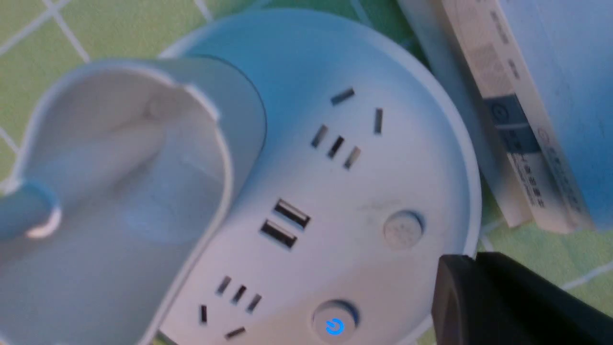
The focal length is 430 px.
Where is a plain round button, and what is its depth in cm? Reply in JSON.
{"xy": [403, 229], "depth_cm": 14.3}
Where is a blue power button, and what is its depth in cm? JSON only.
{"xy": [334, 325], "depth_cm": 15.5}
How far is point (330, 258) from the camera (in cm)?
14.8
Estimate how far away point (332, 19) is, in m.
0.13
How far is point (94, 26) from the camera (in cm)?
15.8
